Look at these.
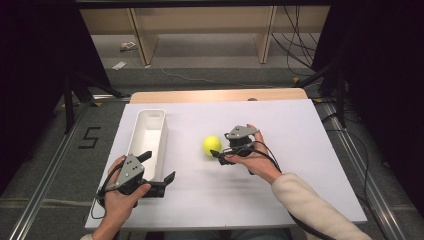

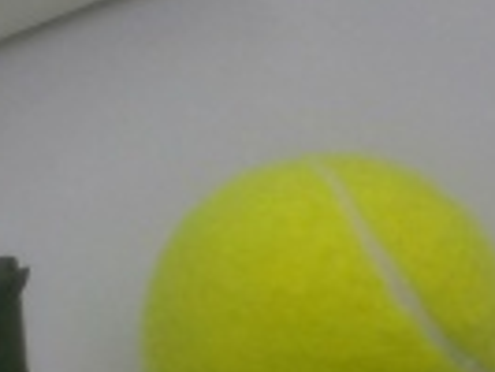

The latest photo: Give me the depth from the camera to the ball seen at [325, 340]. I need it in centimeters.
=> 11.7 centimetres.
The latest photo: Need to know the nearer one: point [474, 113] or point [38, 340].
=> Point [38, 340].
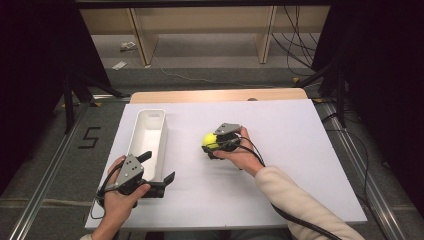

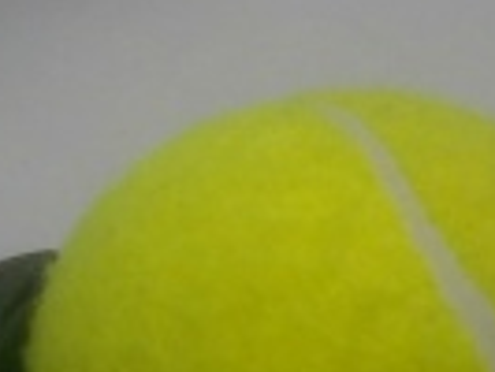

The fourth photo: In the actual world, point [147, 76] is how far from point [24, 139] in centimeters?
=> 3.4 centimetres.
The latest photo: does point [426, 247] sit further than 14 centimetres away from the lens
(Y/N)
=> N.
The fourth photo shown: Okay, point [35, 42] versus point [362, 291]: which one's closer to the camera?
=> Point [362, 291].
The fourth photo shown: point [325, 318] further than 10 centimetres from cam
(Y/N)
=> N.
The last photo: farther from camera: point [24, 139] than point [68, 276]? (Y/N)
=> Y.
